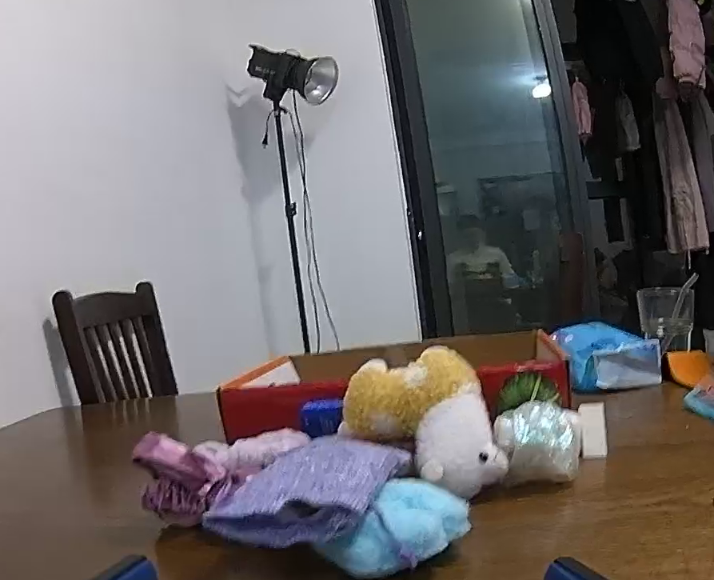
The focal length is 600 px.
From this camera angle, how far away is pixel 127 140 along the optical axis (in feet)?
4.914

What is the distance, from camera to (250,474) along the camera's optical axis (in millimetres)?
377

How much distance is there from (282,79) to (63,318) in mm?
1222

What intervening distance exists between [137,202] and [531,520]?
56.11 inches

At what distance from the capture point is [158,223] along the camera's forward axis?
1.615 metres

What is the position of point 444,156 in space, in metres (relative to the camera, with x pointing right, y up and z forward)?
(0.335, 0.527, 2.258)

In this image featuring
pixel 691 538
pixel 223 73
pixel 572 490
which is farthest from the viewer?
pixel 223 73

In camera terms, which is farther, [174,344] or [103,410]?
[174,344]

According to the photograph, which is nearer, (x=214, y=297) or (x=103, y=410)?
(x=103, y=410)

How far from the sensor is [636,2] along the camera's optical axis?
2.411 m

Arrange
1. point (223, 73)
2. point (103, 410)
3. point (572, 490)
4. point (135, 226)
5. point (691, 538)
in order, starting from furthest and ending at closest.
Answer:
1. point (223, 73)
2. point (135, 226)
3. point (103, 410)
4. point (572, 490)
5. point (691, 538)

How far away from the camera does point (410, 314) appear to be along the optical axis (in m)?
2.174

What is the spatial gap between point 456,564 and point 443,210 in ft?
6.725

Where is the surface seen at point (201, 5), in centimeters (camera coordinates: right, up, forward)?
(-56.4, 110.6, 201.9)

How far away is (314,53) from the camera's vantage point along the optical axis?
2200mm

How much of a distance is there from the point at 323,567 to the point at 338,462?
0.061m

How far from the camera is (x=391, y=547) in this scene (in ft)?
0.898

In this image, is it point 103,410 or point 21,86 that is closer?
point 103,410

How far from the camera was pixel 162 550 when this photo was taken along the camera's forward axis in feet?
1.155

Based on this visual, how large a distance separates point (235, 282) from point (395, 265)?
1.894 feet

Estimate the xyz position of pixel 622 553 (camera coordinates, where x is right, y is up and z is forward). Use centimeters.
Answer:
(14.5, -13.5, 27.4)

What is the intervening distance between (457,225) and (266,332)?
2.765ft

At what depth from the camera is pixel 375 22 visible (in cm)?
216.1
